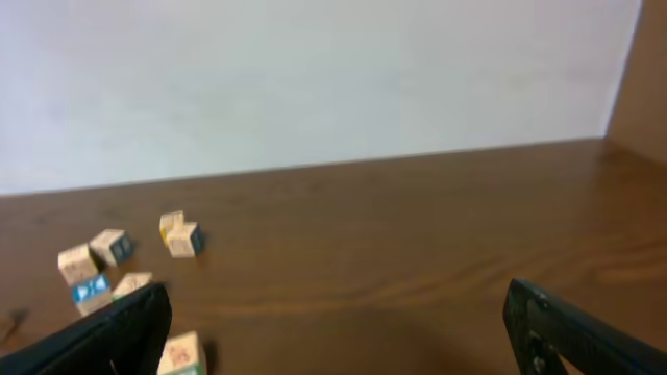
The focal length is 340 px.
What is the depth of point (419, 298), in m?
0.33
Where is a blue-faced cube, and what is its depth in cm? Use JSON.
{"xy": [109, 245], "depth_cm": 39.4}
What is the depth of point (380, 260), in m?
0.38
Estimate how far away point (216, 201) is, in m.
0.53
